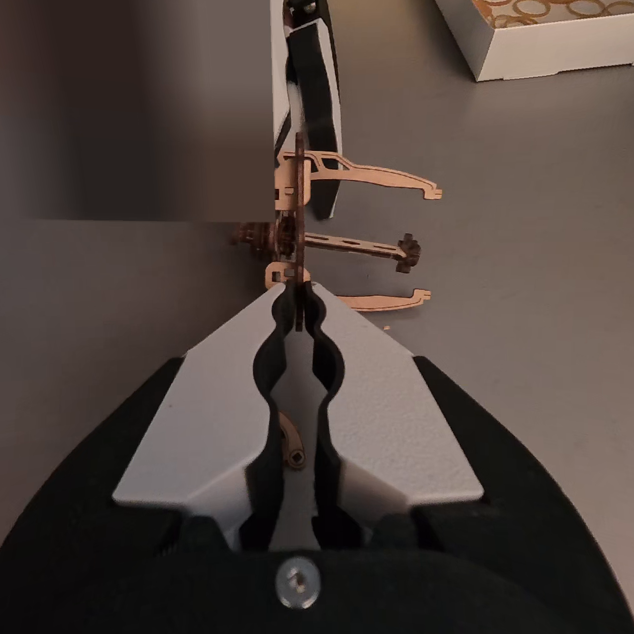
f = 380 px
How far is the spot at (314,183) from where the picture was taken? 0.211 metres
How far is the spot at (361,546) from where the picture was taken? 0.147 metres
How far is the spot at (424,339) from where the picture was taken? 0.186 metres
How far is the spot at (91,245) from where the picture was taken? 0.214 metres
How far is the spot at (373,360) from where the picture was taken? 0.095 metres
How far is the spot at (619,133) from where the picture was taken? 0.246 metres
